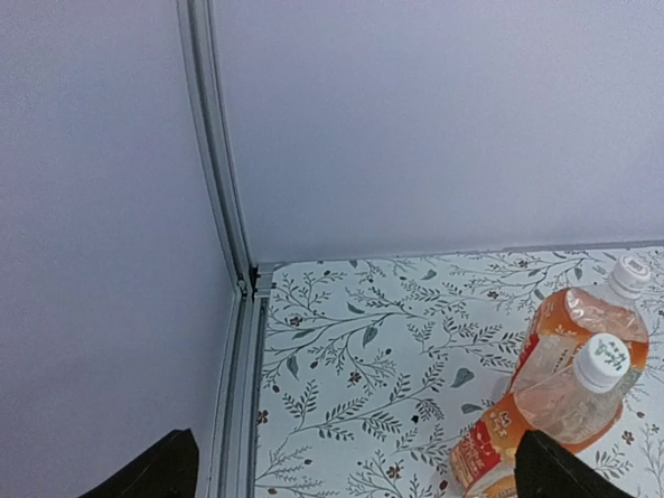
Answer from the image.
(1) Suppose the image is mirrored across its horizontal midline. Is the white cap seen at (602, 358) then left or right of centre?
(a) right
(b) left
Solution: (a) right
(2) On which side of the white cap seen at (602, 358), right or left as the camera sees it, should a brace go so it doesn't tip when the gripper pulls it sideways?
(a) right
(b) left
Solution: (b) left
